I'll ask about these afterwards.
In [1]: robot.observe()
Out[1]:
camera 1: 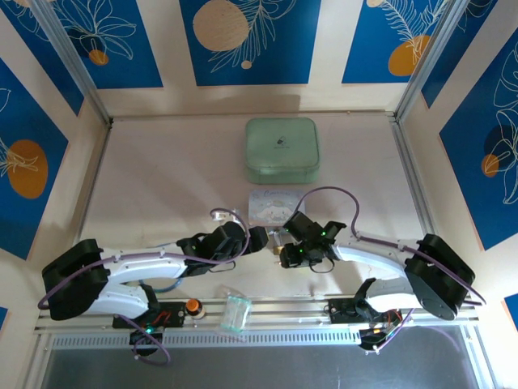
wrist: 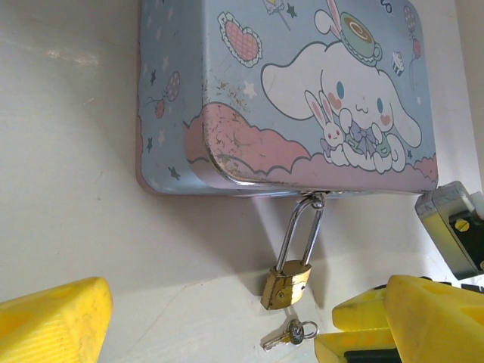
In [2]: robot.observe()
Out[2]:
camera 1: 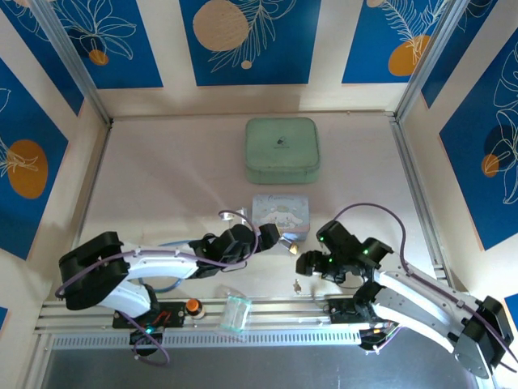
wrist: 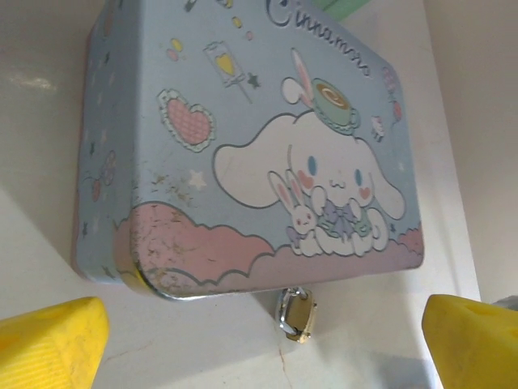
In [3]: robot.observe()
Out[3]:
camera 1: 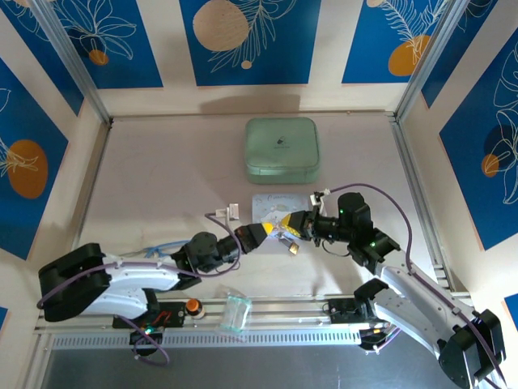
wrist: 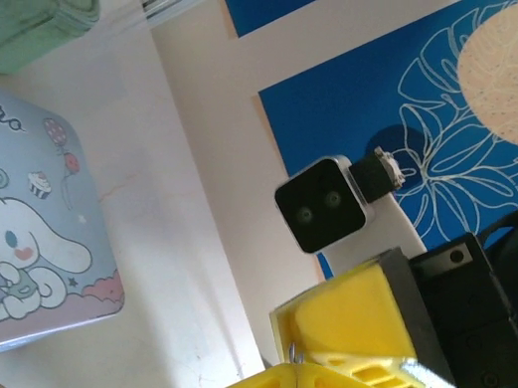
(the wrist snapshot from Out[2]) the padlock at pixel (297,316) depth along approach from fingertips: 2.7 inches
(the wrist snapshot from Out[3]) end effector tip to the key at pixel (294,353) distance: 0.9 inches
